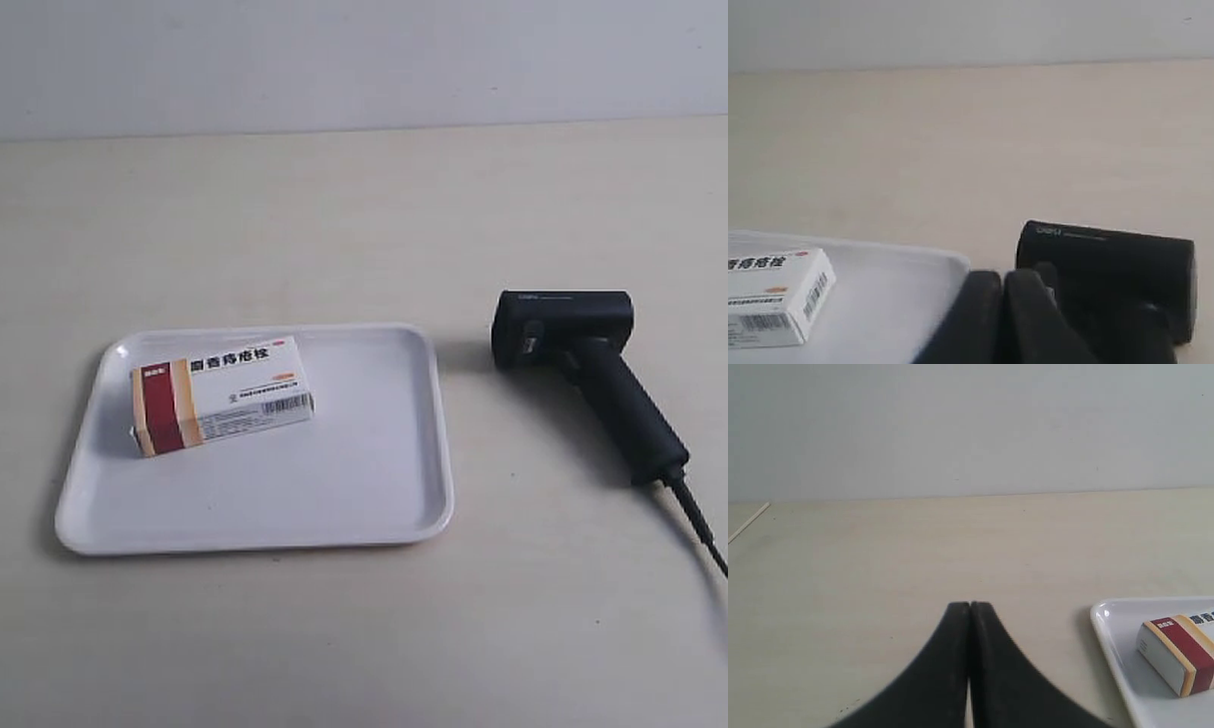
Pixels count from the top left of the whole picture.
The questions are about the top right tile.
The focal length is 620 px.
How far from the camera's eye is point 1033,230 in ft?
1.120

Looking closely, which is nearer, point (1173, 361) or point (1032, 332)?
point (1032, 332)

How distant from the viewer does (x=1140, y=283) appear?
314 millimetres

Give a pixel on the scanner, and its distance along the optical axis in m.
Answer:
[1115, 261], 0.318 m

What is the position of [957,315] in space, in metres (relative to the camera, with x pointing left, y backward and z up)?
(0.002, -0.098, -0.021)

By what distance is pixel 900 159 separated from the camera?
58.1cm

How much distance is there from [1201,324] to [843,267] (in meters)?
0.252

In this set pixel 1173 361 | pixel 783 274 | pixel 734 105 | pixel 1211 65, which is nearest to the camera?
pixel 1173 361

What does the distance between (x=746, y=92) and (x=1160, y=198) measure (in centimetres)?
56.5

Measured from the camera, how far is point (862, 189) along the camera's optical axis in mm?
556

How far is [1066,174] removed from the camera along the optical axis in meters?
0.500

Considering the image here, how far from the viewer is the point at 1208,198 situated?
1.443 feet

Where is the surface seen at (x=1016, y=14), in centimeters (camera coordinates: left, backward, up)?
(-4.7, -62.9, 17.3)

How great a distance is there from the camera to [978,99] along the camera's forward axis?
641 millimetres

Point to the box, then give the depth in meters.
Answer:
(731, 300), 0.415 meters

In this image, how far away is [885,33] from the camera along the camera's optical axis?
0.711 metres

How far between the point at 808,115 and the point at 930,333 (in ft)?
1.259

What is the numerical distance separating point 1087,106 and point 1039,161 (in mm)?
92

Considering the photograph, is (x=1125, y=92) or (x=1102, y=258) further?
(x=1125, y=92)
